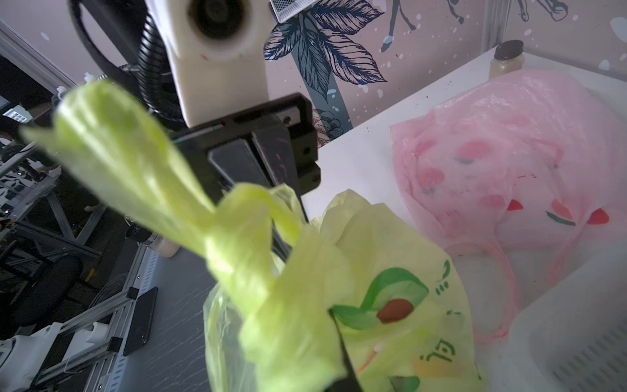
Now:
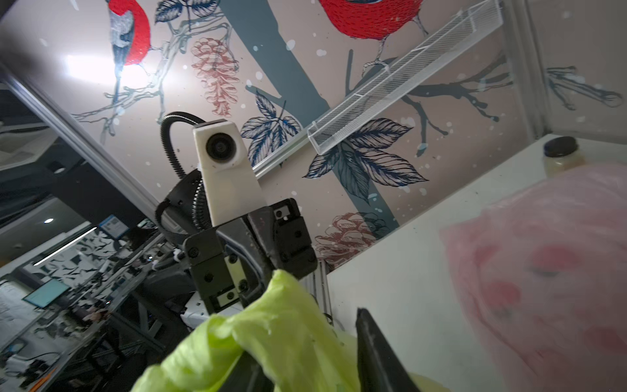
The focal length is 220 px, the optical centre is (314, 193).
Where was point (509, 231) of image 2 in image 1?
[447, 128]
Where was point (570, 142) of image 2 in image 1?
[518, 45]
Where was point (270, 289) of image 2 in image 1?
moved
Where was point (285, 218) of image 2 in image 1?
moved
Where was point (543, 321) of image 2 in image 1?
[455, 194]
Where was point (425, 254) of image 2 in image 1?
[374, 150]
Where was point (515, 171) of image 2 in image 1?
[462, 78]
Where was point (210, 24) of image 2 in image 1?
out of view
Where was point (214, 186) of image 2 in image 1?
moved
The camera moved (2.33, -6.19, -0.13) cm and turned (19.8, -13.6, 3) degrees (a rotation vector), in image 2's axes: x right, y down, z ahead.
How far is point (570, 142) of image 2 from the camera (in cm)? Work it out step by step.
Match in image 1: (518, 45)
Lens distortion: small, but non-square pixels can throw off triangulation
Depth by eye ≈ 39.6 cm
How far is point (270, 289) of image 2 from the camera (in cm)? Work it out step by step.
Match in image 1: it moved, so can't triangulate
Depth by eye ≈ 8.8 cm
